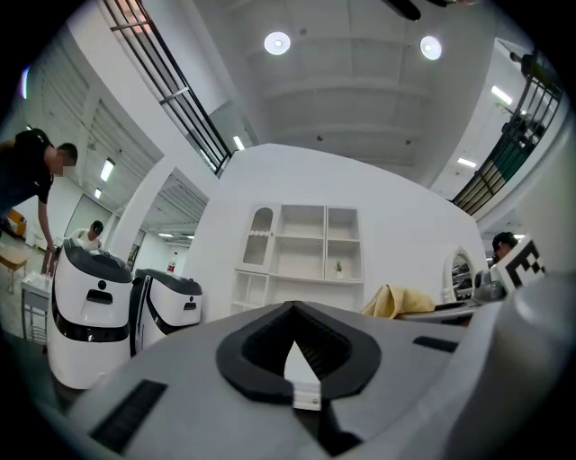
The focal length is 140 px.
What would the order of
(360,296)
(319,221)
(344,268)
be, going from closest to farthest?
(360,296) → (344,268) → (319,221)

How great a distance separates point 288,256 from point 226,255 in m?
0.745

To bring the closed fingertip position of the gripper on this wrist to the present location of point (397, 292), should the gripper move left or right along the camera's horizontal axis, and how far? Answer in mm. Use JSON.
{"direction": "right", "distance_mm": 125}

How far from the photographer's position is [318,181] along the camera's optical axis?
164.7 centimetres

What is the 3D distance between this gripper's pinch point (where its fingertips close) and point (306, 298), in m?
1.131

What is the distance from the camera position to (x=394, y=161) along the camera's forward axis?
3284 millimetres

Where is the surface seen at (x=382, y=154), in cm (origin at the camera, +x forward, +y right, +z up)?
(319.5, 269.1, 230.0)

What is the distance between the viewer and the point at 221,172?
2.404m

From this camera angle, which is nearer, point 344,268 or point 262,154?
point 344,268

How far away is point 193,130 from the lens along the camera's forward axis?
169.9 centimetres

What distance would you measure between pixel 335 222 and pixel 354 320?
4.362 feet

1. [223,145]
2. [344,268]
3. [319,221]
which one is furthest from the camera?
[223,145]

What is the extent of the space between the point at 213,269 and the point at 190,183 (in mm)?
1344

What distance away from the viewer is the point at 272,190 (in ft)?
5.721

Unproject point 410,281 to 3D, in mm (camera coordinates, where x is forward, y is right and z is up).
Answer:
(958, 1093, -450)

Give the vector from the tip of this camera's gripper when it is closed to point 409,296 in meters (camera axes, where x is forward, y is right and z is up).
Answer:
(0.015, 0.136, -0.025)

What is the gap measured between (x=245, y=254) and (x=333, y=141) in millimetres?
3831

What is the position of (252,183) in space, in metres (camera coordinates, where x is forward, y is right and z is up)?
(1.901, -0.565, 0.722)

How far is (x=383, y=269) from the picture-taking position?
1061 mm

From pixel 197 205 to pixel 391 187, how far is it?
330.3 centimetres

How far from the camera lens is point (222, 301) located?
4.053 feet

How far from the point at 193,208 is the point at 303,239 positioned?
8.819 feet

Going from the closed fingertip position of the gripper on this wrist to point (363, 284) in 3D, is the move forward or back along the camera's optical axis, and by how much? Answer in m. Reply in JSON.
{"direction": "forward", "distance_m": 0.763}

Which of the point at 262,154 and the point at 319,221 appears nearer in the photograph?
the point at 319,221

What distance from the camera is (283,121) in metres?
3.009

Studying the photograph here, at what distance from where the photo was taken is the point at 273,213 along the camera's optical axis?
3.913ft

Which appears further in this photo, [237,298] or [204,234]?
[204,234]
